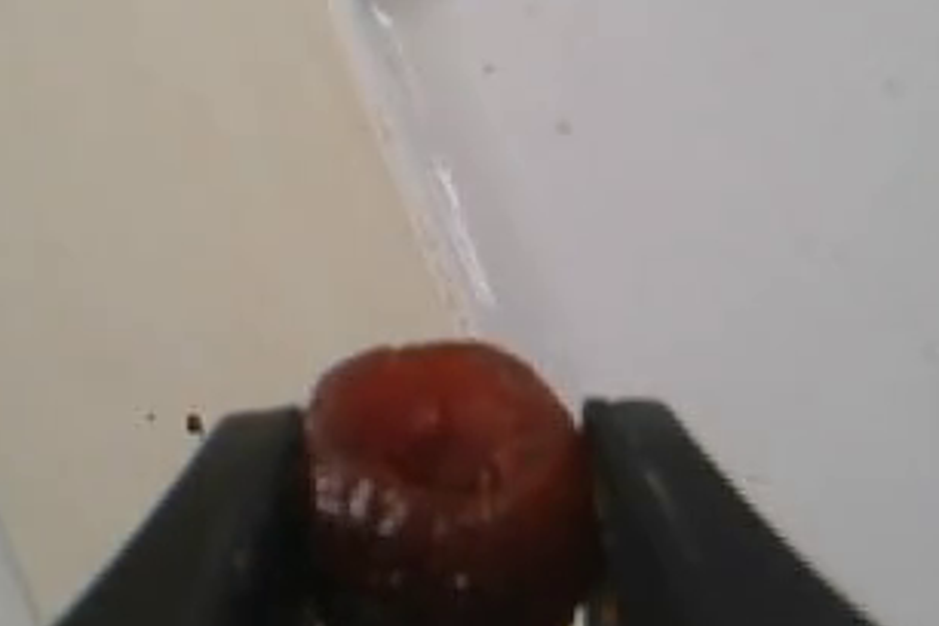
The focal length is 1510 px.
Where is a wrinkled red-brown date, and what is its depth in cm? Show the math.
Position in the image: (449, 461)
Edges: (315, 529), (593, 503)
Size in pixels = sqrt((593 - 315)^2 + (529 - 503)^2) = 279 px
Physical size: about 2.0 cm
Distance = focal length * physical size / size in pixels = 1510 * 2.0 / 279 = 10.8 cm
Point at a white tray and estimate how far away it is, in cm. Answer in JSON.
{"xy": [879, 23], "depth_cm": 19.8}
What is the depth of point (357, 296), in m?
0.285
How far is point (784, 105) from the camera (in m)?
0.210
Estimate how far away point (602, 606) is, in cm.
10.7
